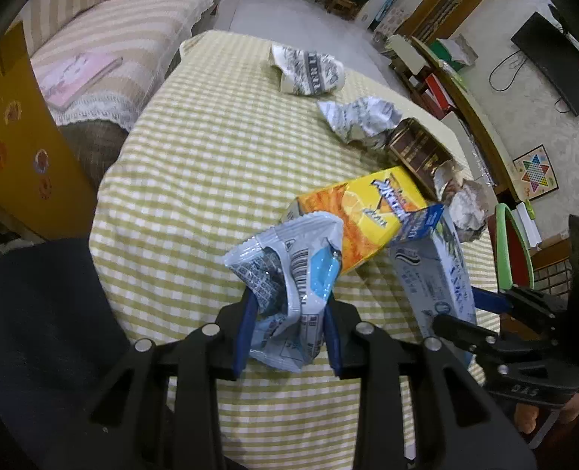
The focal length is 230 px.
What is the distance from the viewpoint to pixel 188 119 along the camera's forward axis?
0.173 m

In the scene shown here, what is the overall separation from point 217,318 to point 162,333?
2.52 inches

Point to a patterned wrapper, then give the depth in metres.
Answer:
[309, 74], 0.216 metres

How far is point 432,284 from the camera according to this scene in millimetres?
129

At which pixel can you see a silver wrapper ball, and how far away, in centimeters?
(362,117), 18.4 centimeters

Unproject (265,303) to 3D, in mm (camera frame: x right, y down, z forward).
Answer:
(-12, 33, 108)

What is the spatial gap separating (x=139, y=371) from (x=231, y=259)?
0.236 ft

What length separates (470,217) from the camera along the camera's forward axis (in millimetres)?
171

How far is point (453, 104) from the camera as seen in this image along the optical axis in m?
1.021

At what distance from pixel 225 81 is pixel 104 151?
0.189 meters

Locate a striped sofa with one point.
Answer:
(104, 42)

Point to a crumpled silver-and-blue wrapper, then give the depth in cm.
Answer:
[290, 270], 10.6 cm

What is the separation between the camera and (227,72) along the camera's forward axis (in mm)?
211

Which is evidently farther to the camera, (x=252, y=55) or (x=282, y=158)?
(x=252, y=55)

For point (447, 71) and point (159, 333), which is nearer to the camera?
point (159, 333)

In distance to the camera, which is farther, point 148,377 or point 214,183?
point 214,183

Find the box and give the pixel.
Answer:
(436, 274)

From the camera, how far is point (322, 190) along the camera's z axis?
0.151 m

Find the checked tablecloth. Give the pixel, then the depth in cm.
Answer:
(201,173), 16.3 cm

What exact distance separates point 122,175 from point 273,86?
18.7cm

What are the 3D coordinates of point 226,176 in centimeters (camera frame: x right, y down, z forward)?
(-4.9, -4.5, 16.9)

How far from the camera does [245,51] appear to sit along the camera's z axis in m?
0.236

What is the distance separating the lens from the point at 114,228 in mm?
124
